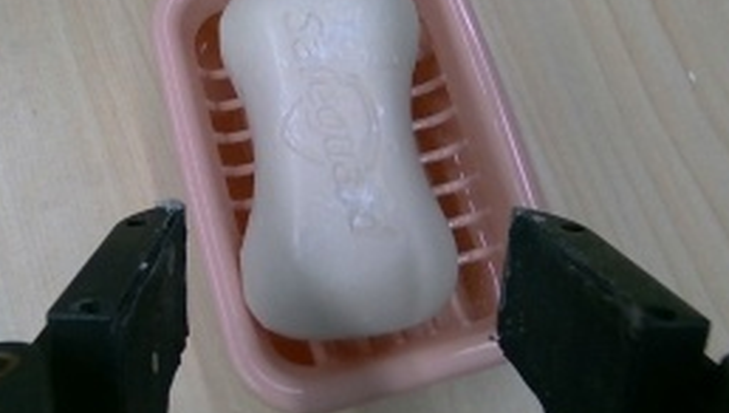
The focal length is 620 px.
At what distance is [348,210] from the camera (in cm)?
13.6

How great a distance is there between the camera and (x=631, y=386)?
0.243 feet

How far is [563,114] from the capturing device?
201 millimetres

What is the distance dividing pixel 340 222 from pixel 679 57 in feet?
0.452

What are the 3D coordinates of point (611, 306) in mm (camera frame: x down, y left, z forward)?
(12, -29, 77)

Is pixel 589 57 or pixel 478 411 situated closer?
pixel 478 411

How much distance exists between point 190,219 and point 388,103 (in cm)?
7.2

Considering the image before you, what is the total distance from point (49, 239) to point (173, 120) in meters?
0.059

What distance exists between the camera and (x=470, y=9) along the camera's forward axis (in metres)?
0.168

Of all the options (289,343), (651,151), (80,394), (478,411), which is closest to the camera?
(80,394)

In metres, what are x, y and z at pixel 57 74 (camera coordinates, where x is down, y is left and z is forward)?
(-0.042, 0.097, 0.184)

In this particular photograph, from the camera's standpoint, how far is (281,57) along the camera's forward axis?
0.142m

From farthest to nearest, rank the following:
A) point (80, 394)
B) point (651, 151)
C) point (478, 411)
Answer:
point (651, 151), point (478, 411), point (80, 394)

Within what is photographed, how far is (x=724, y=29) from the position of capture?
213mm

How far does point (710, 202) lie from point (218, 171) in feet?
0.490

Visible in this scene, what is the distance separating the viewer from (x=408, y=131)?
0.146 m

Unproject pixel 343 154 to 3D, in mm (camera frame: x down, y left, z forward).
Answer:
(-12, 5, 138)

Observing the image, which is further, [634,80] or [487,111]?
[634,80]

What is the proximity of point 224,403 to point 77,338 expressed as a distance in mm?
114

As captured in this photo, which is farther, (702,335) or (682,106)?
(682,106)

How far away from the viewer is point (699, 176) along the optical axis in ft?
0.663

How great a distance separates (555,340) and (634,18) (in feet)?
0.514

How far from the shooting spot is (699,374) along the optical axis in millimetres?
73
